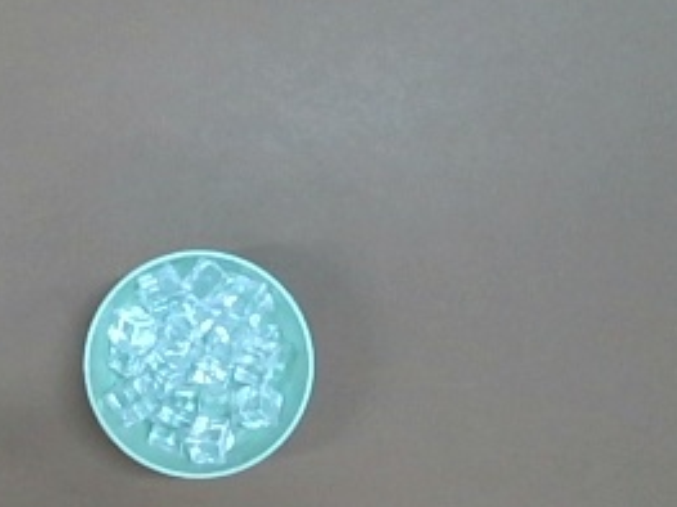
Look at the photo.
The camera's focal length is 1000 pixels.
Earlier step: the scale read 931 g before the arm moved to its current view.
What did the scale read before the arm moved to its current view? 931 g
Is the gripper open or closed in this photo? The gripper isn't visible, so it can't be told.
Depth of the spot at pixel [444, 111] from the viewer? 25.2 in
Tell me the distance between the camera and the bowl near [111, 402]. 22.7 in
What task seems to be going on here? Possibly handling ice-like clear cubes
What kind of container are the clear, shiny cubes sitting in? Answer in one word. Bowl
